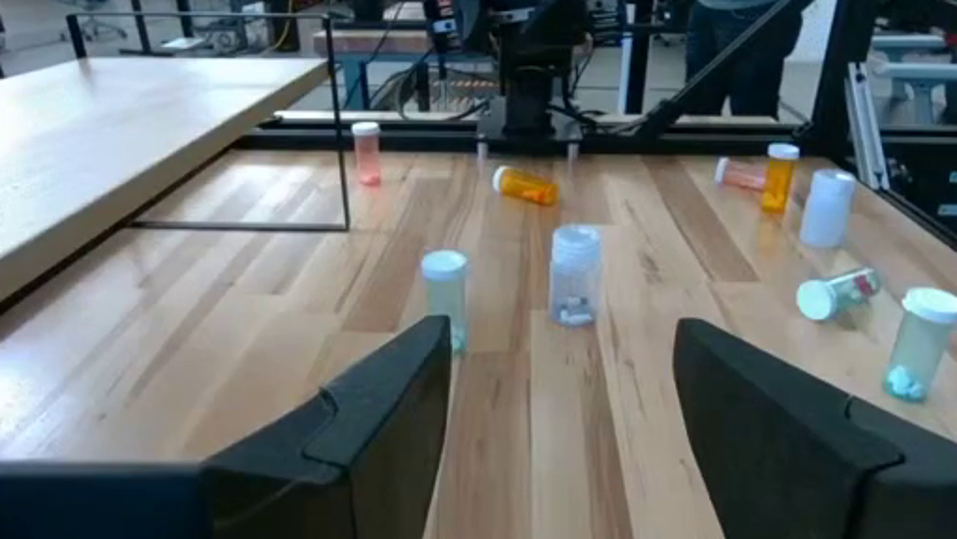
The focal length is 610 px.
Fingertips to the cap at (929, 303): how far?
~306 millimetres.

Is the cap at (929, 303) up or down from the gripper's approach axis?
Down.

